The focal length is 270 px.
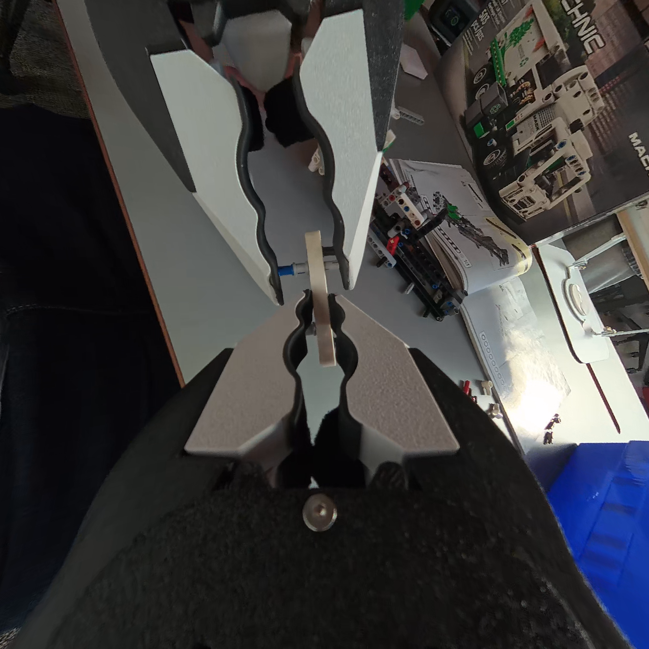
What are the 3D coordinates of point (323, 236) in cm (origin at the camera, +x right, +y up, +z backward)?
(-0.1, 8.1, -24.9)

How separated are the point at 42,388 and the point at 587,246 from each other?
1.69 meters

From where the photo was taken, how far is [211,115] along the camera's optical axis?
0.319ft

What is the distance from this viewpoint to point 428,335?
11.13 inches

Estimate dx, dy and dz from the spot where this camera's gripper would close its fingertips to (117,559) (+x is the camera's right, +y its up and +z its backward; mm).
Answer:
(-33, -53, 108)

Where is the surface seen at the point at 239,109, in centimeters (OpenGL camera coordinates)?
(-3.0, 7.7, -9.7)

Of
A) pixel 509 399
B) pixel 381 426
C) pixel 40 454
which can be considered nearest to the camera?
pixel 381 426

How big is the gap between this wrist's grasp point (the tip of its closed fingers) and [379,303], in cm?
12.0

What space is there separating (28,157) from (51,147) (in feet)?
0.08

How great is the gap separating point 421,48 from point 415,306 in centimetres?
51.0

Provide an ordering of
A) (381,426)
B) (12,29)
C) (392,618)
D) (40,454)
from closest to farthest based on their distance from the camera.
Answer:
(392,618) → (381,426) → (40,454) → (12,29)

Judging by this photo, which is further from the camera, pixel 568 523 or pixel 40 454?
pixel 568 523

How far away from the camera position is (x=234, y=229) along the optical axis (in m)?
0.12

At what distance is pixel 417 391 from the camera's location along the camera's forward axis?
3.11 inches

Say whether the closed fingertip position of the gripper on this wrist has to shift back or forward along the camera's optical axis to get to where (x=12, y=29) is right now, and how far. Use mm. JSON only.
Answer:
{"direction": "forward", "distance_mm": 557}

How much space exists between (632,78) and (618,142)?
2.44 inches

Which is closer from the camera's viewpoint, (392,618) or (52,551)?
(392,618)

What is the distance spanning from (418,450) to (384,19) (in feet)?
0.44

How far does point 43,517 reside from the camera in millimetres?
210

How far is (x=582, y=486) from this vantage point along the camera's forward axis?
29.6 cm

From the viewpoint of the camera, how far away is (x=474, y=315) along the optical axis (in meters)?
0.33

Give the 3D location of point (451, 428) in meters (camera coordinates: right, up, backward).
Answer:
(0.032, -0.026, -0.069)

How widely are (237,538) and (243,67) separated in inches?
6.27

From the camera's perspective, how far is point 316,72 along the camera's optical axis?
95 millimetres

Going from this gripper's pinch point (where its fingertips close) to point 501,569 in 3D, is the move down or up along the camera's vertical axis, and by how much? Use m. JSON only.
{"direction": "down", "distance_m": 0.054}

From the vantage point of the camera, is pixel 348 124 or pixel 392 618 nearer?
pixel 392 618

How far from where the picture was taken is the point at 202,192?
109mm
